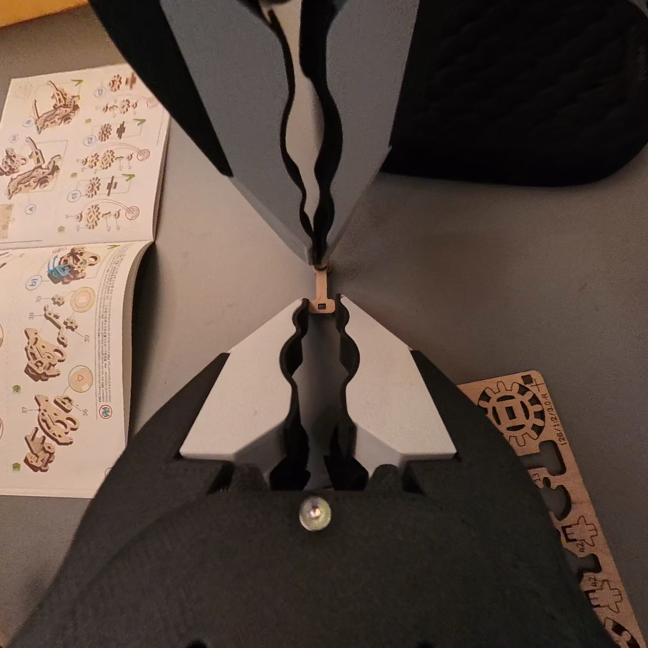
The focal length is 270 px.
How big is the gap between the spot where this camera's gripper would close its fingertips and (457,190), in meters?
0.104

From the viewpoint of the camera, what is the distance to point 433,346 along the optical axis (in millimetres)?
146

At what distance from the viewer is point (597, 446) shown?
0.420ft

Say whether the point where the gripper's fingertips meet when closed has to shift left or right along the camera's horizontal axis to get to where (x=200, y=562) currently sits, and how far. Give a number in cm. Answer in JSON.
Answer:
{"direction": "left", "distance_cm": 2.0}

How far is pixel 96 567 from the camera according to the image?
0.154 feet

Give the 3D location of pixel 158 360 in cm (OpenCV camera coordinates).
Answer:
(-9.7, 2.1, 16.0)

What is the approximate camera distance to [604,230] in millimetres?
148

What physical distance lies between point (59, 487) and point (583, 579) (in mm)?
259

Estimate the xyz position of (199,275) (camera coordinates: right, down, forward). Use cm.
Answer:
(-7.7, -3.0, 16.9)

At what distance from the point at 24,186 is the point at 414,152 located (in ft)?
0.884

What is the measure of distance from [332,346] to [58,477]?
0.547ft

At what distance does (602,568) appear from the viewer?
116 millimetres

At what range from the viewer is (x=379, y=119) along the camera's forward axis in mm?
89

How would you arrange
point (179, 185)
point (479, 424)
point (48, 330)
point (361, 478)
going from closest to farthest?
point (479, 424)
point (361, 478)
point (48, 330)
point (179, 185)

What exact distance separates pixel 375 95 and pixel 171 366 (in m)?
0.160

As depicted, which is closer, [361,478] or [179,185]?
[361,478]

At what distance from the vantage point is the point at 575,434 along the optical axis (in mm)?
130

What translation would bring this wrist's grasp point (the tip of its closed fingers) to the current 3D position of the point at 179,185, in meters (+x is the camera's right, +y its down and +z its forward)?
(-0.098, -0.079, 0.032)

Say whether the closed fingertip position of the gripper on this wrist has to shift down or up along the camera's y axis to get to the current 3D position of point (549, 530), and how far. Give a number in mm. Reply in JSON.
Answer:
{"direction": "down", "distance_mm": 53}

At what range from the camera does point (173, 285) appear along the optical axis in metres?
0.169

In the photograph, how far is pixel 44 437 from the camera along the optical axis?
0.152 m

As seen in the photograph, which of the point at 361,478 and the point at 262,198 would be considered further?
the point at 361,478

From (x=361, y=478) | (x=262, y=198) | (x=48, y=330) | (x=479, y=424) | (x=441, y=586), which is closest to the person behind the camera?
(x=441, y=586)

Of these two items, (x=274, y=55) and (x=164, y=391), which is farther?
(x=164, y=391)

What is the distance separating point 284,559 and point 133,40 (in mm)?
112

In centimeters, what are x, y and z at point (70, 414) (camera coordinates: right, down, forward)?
(-14.1, 5.1, 15.2)
